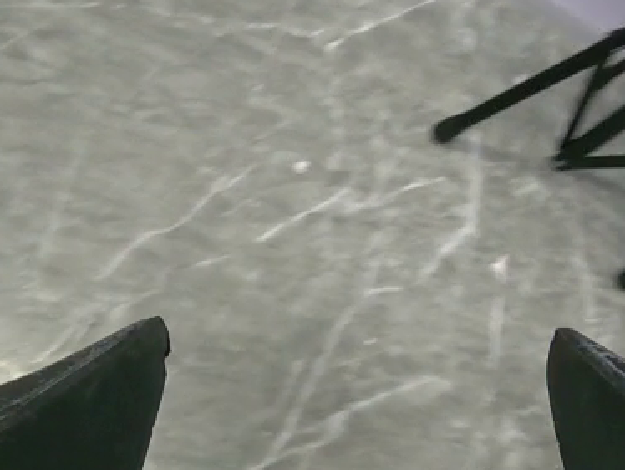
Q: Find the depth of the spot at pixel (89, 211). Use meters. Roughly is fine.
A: 0.42 meters.
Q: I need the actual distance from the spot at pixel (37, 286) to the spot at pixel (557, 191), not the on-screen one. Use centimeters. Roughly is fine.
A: 42 centimeters.
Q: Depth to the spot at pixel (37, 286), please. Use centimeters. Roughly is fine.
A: 39 centimeters.
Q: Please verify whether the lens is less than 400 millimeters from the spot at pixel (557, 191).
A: Nope.
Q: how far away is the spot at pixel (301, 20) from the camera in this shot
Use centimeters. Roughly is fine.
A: 53 centimeters.
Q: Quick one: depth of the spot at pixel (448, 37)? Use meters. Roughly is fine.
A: 0.59 meters.
